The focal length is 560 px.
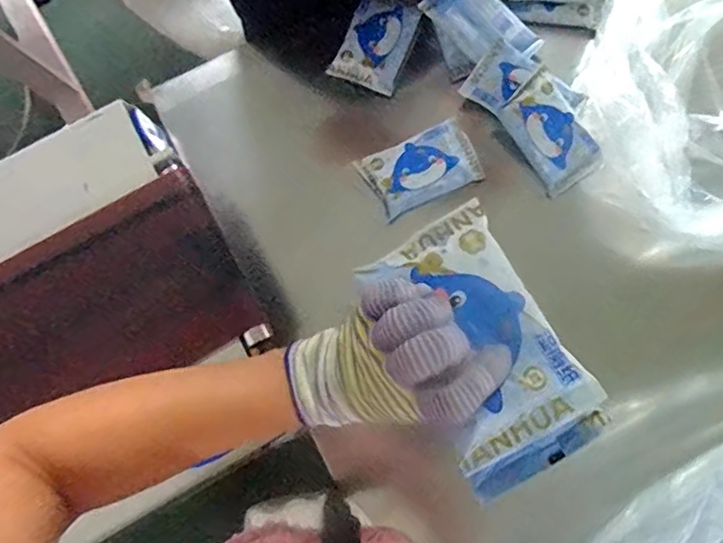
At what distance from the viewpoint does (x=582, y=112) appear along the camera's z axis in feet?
2.164

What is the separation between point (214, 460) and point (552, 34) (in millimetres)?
654

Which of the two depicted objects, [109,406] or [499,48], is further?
[499,48]

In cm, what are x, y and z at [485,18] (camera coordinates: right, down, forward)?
(15.6, -31.6, 66.5)

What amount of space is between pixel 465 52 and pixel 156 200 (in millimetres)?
402

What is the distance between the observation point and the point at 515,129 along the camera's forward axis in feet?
2.095

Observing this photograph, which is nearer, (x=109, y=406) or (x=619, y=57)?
(x=109, y=406)

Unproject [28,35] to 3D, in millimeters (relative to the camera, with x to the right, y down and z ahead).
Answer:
(-888, -648, 1646)

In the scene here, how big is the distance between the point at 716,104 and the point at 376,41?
1.427 feet

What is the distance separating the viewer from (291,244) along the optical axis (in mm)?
851

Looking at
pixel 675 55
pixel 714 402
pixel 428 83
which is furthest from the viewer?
pixel 428 83

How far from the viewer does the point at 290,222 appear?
33.05 inches

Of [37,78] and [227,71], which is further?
[37,78]

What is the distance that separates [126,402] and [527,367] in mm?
248

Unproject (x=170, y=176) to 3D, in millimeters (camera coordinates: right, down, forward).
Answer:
(-202, -105, 643)

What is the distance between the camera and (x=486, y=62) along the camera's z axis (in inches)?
26.21

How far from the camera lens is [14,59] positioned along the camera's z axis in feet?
5.568

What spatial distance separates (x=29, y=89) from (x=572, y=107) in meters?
1.647

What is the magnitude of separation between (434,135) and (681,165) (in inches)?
11.23

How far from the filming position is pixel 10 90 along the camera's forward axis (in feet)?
5.714

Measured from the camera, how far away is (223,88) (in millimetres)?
768

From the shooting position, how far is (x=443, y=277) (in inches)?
12.90

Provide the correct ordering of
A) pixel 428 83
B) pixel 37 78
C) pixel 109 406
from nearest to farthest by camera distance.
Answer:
pixel 109 406, pixel 428 83, pixel 37 78
